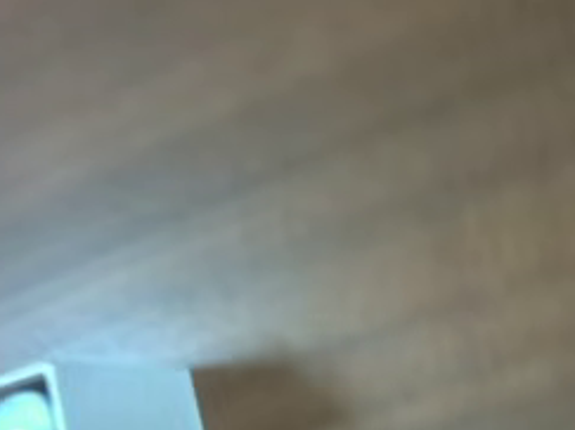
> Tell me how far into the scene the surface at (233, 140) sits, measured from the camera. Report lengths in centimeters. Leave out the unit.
45.5
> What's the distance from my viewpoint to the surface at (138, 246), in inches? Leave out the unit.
18.4
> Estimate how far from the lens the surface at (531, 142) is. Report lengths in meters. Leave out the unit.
0.378
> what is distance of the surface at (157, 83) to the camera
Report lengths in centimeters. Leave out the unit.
48.6
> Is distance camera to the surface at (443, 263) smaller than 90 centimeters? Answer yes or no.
Yes
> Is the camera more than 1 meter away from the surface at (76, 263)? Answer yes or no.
No
